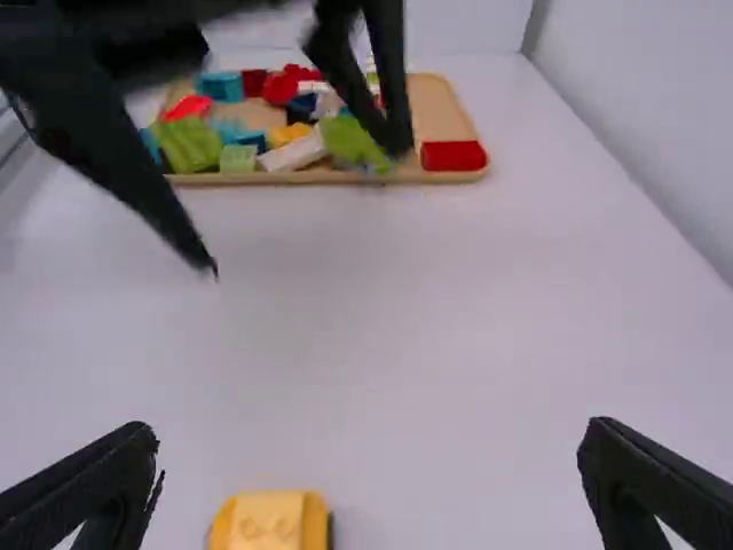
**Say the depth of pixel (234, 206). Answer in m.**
0.437 metres.

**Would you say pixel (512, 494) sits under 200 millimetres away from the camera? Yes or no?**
No.

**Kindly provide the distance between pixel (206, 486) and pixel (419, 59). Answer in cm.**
70.1 centimetres.

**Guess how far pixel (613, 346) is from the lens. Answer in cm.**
33.9 centimetres.

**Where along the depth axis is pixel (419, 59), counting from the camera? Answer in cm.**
73.3 centimetres.

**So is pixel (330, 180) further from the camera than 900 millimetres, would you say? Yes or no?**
No.

